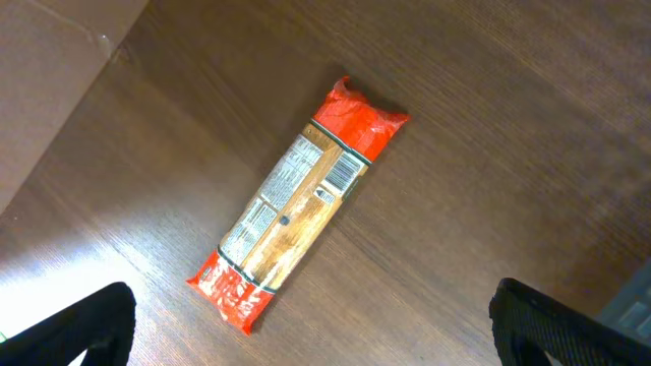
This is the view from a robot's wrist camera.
Operator: How much distance lies between pixel (420, 63) and pixel (222, 126), point to point? Give it in centimeters. Leave out the unit.
Robot: 24.5
Operator: At what distance from the camera does pixel (555, 240) appear? Give it in centimeters. Leave out the unit.
Robot: 34.6
Operator: What's the camera depth reading for pixel (310, 22)? Give it in centimeters. Leave out the unit.
Robot: 38.9
